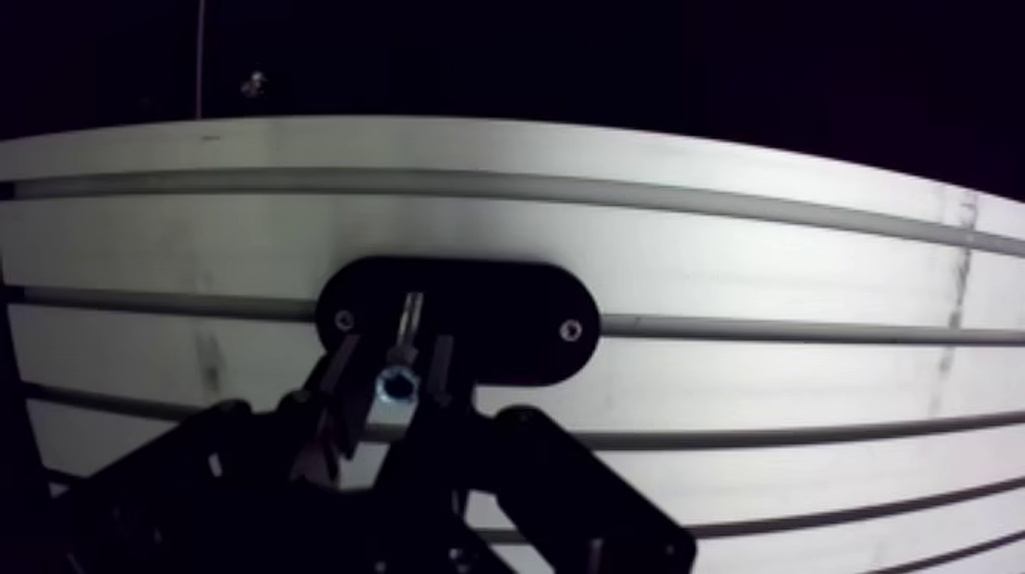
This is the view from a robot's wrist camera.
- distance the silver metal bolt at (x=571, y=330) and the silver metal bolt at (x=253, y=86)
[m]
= 0.150
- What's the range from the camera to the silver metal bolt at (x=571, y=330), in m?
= 0.210
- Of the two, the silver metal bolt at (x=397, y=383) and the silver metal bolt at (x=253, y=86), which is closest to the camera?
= silver metal bolt at (x=397, y=383)
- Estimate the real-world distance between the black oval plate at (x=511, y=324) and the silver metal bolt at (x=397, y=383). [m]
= 0.055
